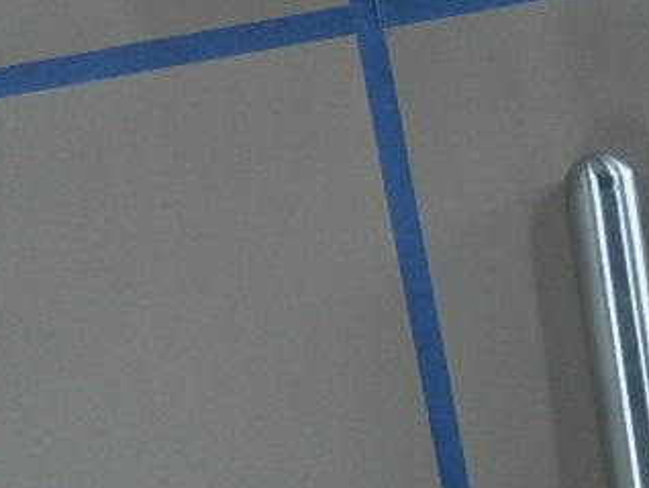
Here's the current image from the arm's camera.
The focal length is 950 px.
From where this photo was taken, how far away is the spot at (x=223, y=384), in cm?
33.0 cm
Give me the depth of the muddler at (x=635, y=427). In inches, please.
12.2 in
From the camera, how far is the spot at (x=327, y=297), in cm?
32.8 cm
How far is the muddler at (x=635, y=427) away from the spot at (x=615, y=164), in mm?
88 mm
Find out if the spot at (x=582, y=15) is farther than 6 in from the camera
yes
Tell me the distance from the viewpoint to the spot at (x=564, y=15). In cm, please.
32.3 cm
